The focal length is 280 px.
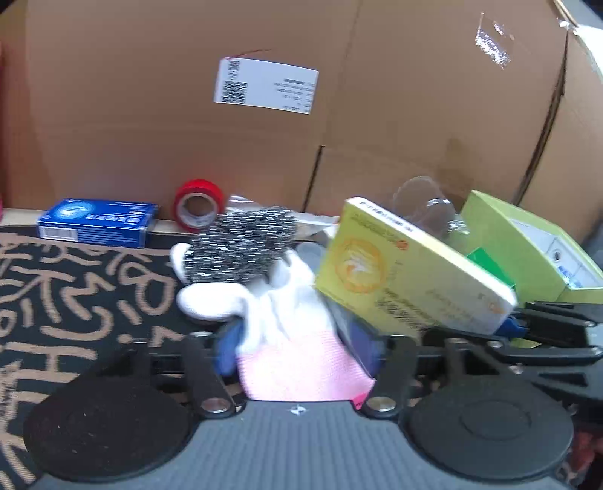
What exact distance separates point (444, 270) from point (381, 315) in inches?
1.90

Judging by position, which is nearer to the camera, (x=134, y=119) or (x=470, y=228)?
(x=134, y=119)

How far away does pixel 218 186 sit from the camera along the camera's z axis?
246 millimetres

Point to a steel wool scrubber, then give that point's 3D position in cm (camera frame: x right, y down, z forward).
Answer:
(241,247), at (-3.8, -0.7, 18.0)

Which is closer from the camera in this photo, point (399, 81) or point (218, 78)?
point (218, 78)

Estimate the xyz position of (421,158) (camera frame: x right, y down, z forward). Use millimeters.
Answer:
(131, -107, 270)

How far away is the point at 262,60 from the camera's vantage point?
0.605 feet

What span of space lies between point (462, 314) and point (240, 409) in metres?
0.123

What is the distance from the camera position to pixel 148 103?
7.25 inches

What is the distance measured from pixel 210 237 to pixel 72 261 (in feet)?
0.388

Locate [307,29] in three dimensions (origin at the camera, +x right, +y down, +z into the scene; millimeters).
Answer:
(6, -187, 173)

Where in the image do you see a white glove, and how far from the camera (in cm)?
(286,320), 17.3 cm

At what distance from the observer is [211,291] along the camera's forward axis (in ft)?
0.532

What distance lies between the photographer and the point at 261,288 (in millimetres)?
194

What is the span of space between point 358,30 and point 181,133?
179 mm

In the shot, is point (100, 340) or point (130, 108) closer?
point (100, 340)

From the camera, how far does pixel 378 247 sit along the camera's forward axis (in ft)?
0.490

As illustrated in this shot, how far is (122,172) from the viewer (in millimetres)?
214

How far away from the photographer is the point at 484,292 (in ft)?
0.392

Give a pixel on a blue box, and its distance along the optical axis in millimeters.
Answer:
(98, 222), 189 millimeters
